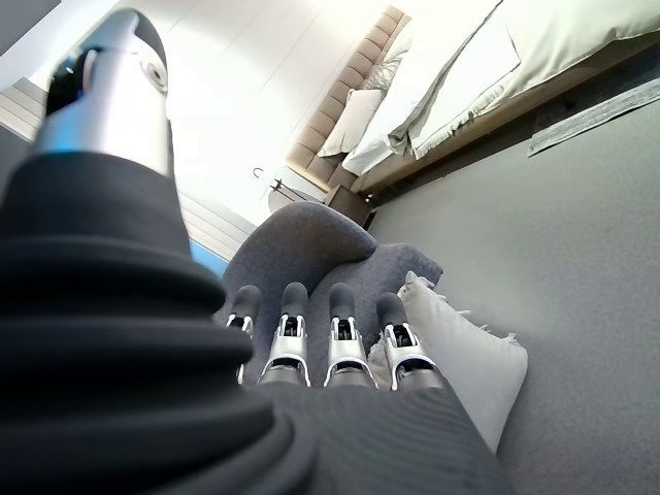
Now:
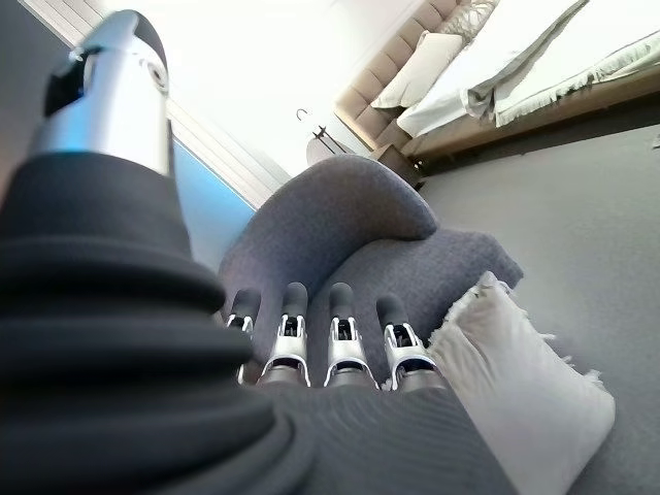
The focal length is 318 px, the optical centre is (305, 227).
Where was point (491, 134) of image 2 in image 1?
[415, 165]
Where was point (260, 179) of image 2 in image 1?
[228, 234]
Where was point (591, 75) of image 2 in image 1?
[470, 112]
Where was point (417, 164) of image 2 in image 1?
[367, 198]
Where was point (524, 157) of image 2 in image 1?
[445, 178]
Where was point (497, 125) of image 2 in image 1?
[417, 158]
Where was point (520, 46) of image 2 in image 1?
[416, 98]
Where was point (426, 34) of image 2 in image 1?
[352, 92]
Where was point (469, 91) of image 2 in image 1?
[389, 135]
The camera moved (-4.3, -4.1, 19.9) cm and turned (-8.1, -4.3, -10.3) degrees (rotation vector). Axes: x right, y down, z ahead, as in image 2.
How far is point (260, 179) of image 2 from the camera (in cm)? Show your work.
Same point in image 1: (228, 234)
Lens distortion: small
With the camera's turn undone = (228, 234) rotated by (8.1, 4.3, 10.3) degrees = (256, 178)
Parallax in x = 256 - 260 = -4 px, too small to triangulate
Depth by eye ≈ 241.2 cm
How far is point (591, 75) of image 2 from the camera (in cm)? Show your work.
Same point in image 1: (470, 112)
Lens distortion: too large to triangulate
Depth by eye ≈ 111.1 cm
